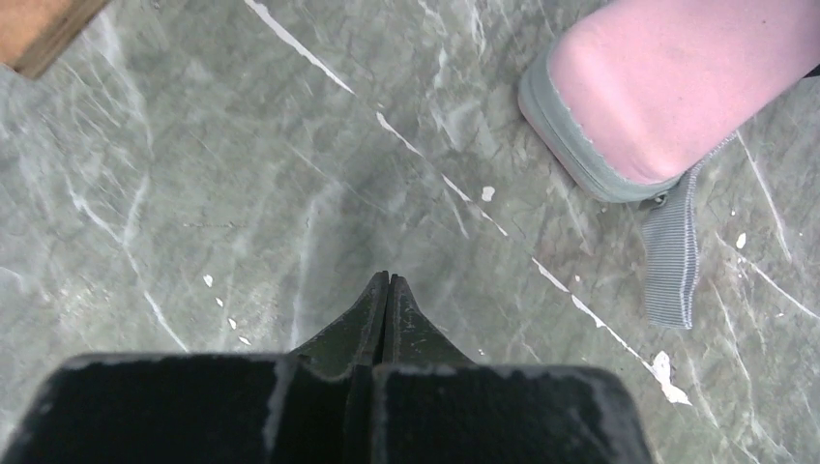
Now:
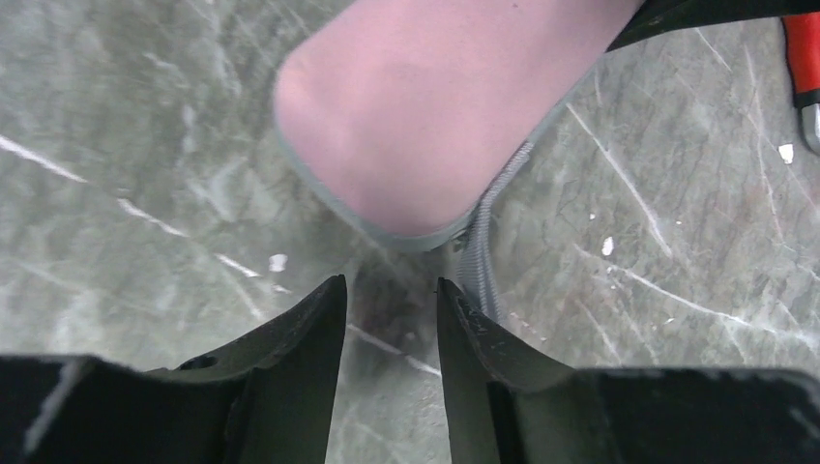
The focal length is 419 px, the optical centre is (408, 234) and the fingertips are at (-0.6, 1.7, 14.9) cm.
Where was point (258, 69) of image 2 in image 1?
[501, 33]
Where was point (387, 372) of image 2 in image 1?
[554, 305]
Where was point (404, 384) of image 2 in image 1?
[565, 318]
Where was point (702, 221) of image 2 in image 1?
[819, 238]
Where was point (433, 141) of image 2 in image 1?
[684, 109]
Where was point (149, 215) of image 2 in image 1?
[396, 131]
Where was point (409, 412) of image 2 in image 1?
[564, 343]
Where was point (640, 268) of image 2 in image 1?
[764, 264]
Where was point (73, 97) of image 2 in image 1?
[358, 23]
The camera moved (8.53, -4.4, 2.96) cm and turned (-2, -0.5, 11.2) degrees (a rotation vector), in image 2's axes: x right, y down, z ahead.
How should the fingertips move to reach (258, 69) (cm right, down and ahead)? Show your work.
Same point in image 1: (501, 33)
Lens distortion: small
Corrected for the turn = (501, 33) rotated by (2, 0.5, -11.2) degrees = (463, -1)
Disparity in x = 463 - 258 = 205 px
Pixels from centre = 463 - 408 = 55 px
Depth = (focal length * move right - pixels from centre * move ahead) / disparity = (419 * 8.53 - 55 * 2.96) / 205 = (3574.07 - 162.8) / 205 = 3411.27 / 205 = 16.6 cm
Right of the camera = (x - centre x) * depth / focal length = (258 - 408) * 16.6 / 419 = -5.9 cm
Down from the camera = (y - centre y) * depth / focal length = (69 - 234) * 16.6 / 419 = -6.5 cm
Offset = (right, down, depth) - fingertips = (-5.9, -6.5, 16.6) - (-0.6, 1.7, 14.9) = (-5.3, -8.2, 1.7) cm
Would closing now pinch that exact spot? no
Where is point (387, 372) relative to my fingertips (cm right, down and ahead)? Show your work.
Same point in image 1: (554, 305)
Lens distortion: small
Corrected for the turn = (554, 305) rotated by (2, 0.5, -11.2) degrees = (567, 260)
Disparity in x = 567 - 387 = 180 px
Pixels from centre = 567 - 408 = 159 px
Depth = (focal length * move right - pixels from centre * move ahead) / disparity = (419 * 8.53 - 159 * 2.96) / 180 = (3574.07 - 470.64) / 180 = 3103.43 / 180 = 17.2 cm
Right of the camera = (x - centre x) * depth / focal length = (387 - 408) * 17.2 / 419 = -0.9 cm
Down from the camera = (y - centre y) * depth / focal length = (372 - 234) * 17.2 / 419 = 5.7 cm
Offset = (right, down, depth) - fingertips = (-0.9, 5.7, 17.2) - (-0.6, 1.7, 14.9) = (-0.3, 4.0, 2.3) cm
Would closing now pinch that exact spot? no
